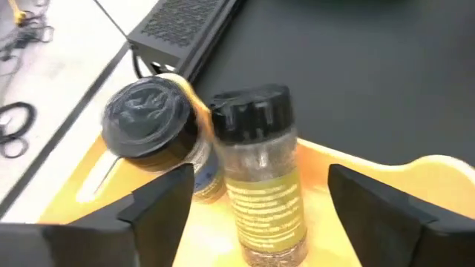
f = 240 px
Operator: From the camera's view, the space between the dark glossy lid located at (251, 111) and the dark-lidded jar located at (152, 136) lies on which side of the dark glossy lid, left or right?
Robot: Left
Operator: Would a small rightward shift of the gripper, as seen by the wrist camera, take it toward or away from the dark-lidded jar?
Robot: Away from
